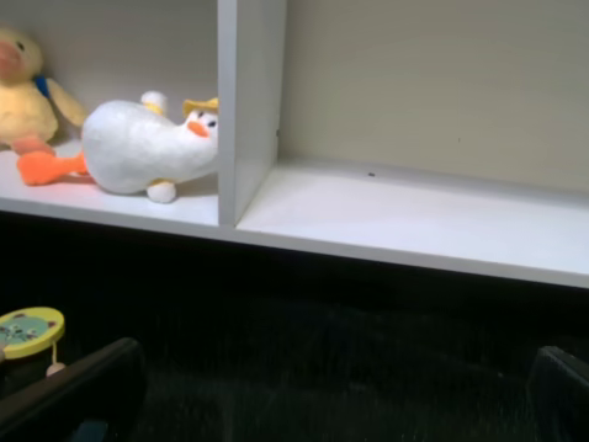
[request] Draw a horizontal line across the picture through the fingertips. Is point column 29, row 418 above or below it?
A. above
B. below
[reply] B
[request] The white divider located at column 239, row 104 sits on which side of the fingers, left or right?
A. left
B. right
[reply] A
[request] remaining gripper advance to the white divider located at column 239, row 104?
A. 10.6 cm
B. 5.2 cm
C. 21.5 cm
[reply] C
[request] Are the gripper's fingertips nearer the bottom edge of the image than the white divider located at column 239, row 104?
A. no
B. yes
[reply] B
